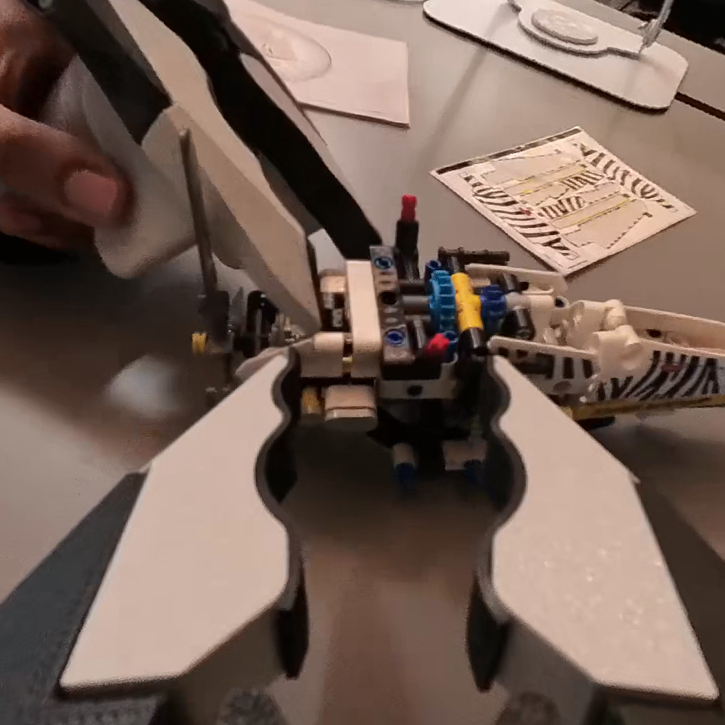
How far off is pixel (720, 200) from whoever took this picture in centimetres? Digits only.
37.4
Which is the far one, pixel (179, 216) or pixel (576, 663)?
pixel (179, 216)
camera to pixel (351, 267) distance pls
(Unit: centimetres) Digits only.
17.7
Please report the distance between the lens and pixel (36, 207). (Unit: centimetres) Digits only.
20.2
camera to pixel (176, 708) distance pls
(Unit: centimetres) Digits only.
6.1
